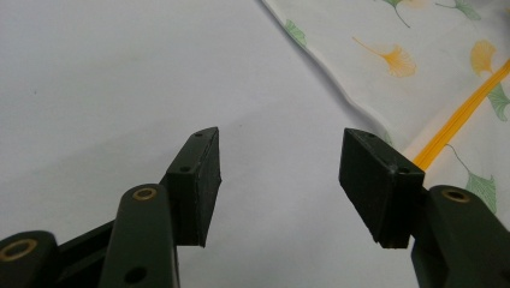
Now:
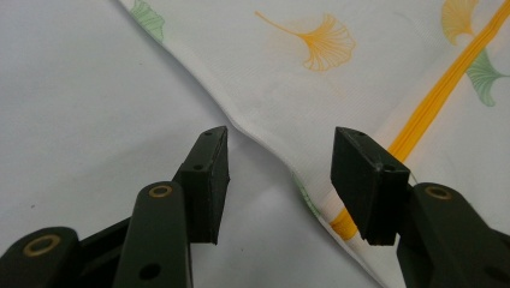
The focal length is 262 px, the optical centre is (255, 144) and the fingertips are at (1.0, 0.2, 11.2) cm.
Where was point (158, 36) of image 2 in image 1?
[302, 42]
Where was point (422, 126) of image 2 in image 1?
[458, 125]
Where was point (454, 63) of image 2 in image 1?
[479, 88]
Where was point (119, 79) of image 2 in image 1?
[279, 64]
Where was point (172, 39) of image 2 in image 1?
[309, 45]
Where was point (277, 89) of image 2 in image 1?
[372, 84]
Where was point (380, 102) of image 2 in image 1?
[432, 104]
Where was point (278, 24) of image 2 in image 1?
[368, 46]
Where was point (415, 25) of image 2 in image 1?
[453, 60]
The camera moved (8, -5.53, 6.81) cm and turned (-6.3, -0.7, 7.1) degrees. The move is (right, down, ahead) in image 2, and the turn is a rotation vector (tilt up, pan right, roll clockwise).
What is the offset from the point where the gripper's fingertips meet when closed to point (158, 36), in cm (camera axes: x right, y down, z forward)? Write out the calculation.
Same point in image 1: (302, 42)
Lens distortion: small
Without the rotation = (302, 42) rotated by (6.3, 0.7, -7.1) degrees = (292, 1)
Parallax in x = 292 - 158 = 134 px
Pixels from centre = 292 - 255 = 37 px
Depth = (focal length × move right - pixels from centre × move ahead) / parallax = (262 × 8 - 37 × 6.81) / 134 = (2096 - 251.97) / 134 = 1844.03 / 134 = 13.8 cm
Right of the camera = (x - centre x) × depth / focal length = (158 - 255) × 13.8 / 262 = -5.1 cm
Down from the camera = (y - centre y) × depth / focal length = (36 - 144) × 13.8 / 262 = -5.7 cm
Offset = (right, down, depth) - fingertips = (-5.1, -5.7, 13.8) - (1.0, 0.2, 11.2) = (-6.1, -5.9, 2.6) cm
If I closed now, would that point be between the fingertips? no
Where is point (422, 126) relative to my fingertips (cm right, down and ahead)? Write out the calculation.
Same point in image 1: (458, 125)
Lens distortion: small
Without the rotation = (458, 125) rotated by (6.3, 0.7, -7.1) degrees = (461, 69)
Parallax in y = 69 - 126 = -57 px
Pixels from centre = 69 - 144 = -75 px
Depth = (focal length × move down - pixels from centre × move ahead) / parallax = (262 × (-5.53) - (-75) × 6.81) / (-57) = (-1448.86 - (-510.75)) / (-57) = -938.11 / (-57) = 16.5 cm
Right of the camera ≈ 10.7 cm
Down from the camera ≈ -1.1 cm
Offset = (right, down, depth) - fingertips = (10.7, -1.1, 16.5) - (1.0, 0.2, 11.2) = (9.7, -1.3, 5.3) cm
If I closed now, would that point be between the fingertips? no
